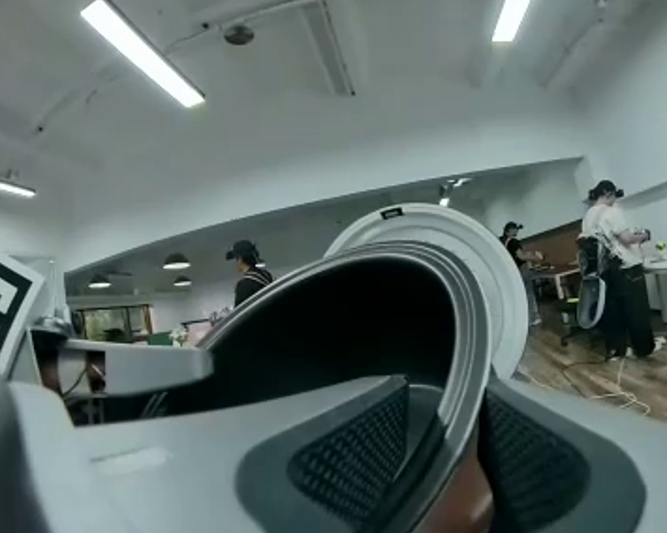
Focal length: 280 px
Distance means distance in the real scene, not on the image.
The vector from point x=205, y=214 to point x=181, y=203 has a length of 44 centimetres.
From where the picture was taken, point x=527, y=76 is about 238 centimetres away.
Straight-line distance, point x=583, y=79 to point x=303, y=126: 335 centimetres.
